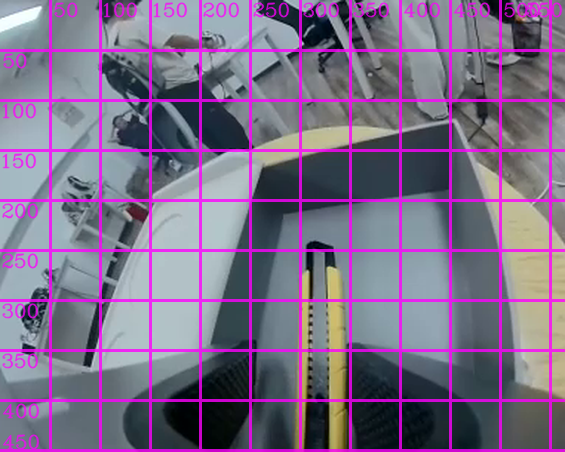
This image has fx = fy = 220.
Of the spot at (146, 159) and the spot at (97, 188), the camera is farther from the spot at (146, 159).
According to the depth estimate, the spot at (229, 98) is 320cm from the camera.
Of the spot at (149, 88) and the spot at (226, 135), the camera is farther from the spot at (226, 135).
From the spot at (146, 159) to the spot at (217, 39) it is 304cm.
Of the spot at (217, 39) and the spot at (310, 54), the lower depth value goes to the spot at (217, 39).
